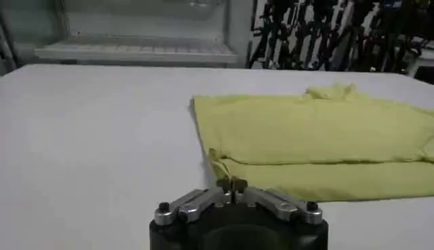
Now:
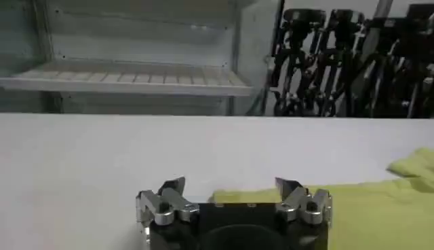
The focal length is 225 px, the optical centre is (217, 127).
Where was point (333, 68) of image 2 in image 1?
[313, 40]
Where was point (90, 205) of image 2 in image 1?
[129, 100]
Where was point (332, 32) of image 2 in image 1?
[310, 6]
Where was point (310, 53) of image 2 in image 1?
[288, 25]
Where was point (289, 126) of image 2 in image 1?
[253, 73]
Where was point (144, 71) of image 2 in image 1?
[149, 44]
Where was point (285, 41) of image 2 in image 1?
[270, 15]
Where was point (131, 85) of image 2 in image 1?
[138, 53]
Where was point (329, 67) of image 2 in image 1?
[308, 38]
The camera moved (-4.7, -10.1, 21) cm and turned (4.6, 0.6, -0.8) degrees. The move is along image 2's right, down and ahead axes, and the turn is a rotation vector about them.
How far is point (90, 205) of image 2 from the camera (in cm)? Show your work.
Same point in image 1: (129, 100)
Lens distortion: small
With the camera's turn undone = (129, 100) rotated by (-4.6, -0.6, 0.8) degrees = (127, 117)
Disparity in y = 117 - 205 = -88 px
Pixels from centre = 117 - 127 = -10 px
Depth = (focal length * move down - pixels from centre * move ahead) / disparity = (225 * (-10.1) - (-10) * 21) / (-88) = (-2272.5 - (-210)) / (-88) = -2062.5 / (-88) = 23.4 cm
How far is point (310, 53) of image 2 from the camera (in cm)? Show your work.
Same point in image 1: (288, 25)
Lens distortion: small
With the camera's turn undone = (288, 25) rotated by (-4.6, -0.6, 0.8) degrees = (284, 47)
Disparity in x = 284 - 310 = -26 px
Pixels from centre = 284 - 217 = 67 px
Depth = (focal length * move right - pixels from centre * move ahead) / disparity = (225 * (-4.7) - 67 * 21) / (-26) = (-1057.5 - 1407) / (-26) = -2464.5 / (-26) = 94.8 cm
